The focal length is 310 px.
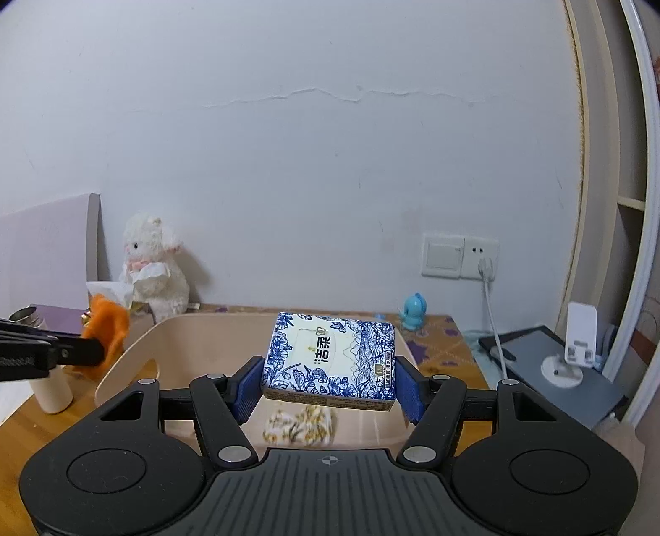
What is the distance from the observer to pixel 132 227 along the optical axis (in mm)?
565

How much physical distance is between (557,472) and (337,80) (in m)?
0.657

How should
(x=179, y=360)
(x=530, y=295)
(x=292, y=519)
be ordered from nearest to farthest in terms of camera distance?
(x=292, y=519) → (x=179, y=360) → (x=530, y=295)

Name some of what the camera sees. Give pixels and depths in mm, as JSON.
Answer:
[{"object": "beige bin", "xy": [134, 353], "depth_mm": 297}, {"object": "blue-and-white tissue pack", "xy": [331, 357], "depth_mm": 133}]

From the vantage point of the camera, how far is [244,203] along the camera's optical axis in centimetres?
63.6

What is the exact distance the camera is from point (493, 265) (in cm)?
62.7

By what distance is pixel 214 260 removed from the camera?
679 millimetres

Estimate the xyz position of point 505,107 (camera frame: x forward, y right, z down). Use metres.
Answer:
(0.530, 0.371, -0.349)

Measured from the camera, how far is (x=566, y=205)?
57.4 centimetres

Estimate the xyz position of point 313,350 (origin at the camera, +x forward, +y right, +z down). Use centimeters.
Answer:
(13.5, -0.7, 3.6)

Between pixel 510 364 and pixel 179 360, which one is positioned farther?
pixel 510 364

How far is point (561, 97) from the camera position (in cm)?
49.8

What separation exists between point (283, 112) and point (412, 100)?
25.8cm

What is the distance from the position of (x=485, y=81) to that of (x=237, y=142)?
1.768 ft

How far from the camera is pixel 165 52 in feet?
1.755

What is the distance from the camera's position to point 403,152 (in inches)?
22.99

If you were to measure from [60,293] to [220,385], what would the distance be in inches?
35.30
